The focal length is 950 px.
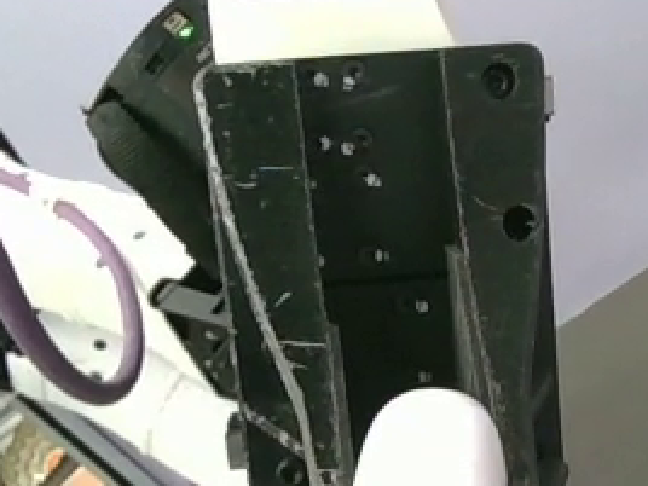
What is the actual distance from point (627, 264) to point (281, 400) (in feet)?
2.196

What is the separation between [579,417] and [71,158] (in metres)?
0.432

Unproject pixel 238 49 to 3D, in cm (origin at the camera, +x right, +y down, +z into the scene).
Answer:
(-1.8, -4.2, 22.1)

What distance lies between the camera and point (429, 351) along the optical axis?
8.13 inches

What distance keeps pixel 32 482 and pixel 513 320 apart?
3.024 ft

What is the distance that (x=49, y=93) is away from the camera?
2.463ft

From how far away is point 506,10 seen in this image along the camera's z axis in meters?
0.730

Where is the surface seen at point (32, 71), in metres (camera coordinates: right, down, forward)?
(-0.208, -0.121, 0.745)

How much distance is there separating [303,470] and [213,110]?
0.078 m

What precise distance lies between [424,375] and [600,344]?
56.0cm

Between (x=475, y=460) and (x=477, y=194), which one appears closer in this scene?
(x=475, y=460)

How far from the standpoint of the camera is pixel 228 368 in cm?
36.4

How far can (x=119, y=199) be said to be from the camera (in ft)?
1.417

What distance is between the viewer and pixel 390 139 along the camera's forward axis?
0.202 meters

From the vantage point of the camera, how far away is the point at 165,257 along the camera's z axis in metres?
0.399

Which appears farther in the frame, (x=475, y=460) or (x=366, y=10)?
(x=366, y=10)

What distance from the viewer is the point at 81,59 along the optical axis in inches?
29.14

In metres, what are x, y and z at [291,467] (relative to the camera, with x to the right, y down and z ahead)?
(-0.007, 0.050, 0.209)

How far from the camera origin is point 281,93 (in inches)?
8.08

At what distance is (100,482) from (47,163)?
34.5 centimetres

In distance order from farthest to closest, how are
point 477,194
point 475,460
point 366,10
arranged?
1. point 366,10
2. point 477,194
3. point 475,460

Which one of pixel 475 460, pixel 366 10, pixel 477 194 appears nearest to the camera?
pixel 475 460
